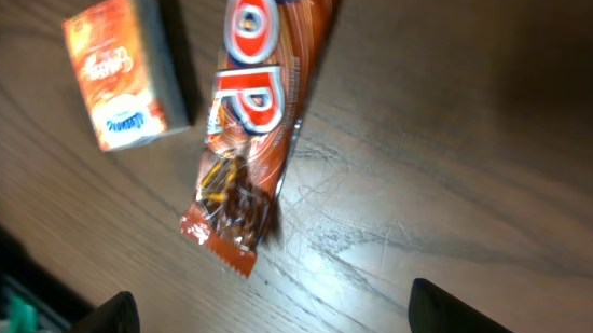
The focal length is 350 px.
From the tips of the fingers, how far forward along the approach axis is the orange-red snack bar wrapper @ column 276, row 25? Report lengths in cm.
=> approximately 9.6 cm
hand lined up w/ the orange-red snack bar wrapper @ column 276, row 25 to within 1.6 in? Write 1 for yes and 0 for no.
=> 0
